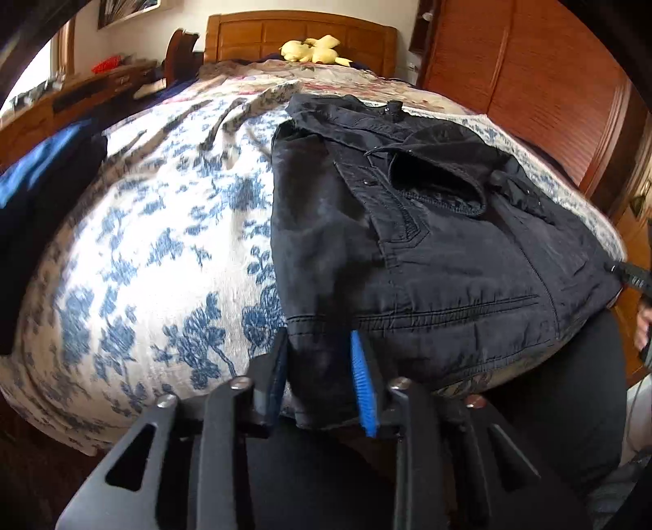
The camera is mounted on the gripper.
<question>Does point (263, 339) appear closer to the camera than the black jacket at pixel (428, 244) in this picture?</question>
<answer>Yes</answer>
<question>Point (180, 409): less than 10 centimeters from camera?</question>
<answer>Yes</answer>
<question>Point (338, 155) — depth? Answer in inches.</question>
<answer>11.8 inches</answer>
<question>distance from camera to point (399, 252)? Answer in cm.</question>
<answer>15.1 centimeters</answer>
